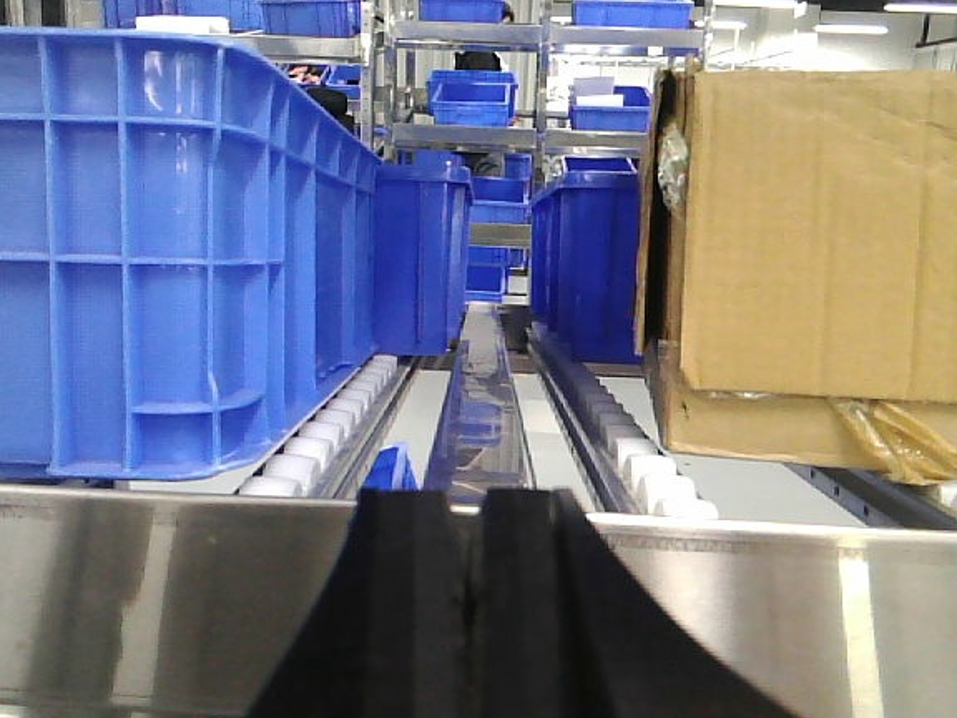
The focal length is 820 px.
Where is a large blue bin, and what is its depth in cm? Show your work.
Position in the image: (585, 215)
Edges: (584, 359), (586, 171)
Size in pixels = √((586 - 584)² + (359 - 171)²) = 188 px
Actual size ≈ 17.0 cm
Depth = focal length · actual size / size in pixels = 820 · 17.0 / 188 = 74.1 cm
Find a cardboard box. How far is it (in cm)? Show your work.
Position in the image: (818, 276)
Edges: (817, 73), (817, 462)
Size in pixels = 462 - 73 = 389 px
Actual size ≈ 19.1 cm
Depth = focal length · actual size / size in pixels = 820 · 19.1 / 389 = 40.3 cm
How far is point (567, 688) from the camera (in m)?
0.078
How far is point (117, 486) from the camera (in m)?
0.314
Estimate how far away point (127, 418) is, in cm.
30.6
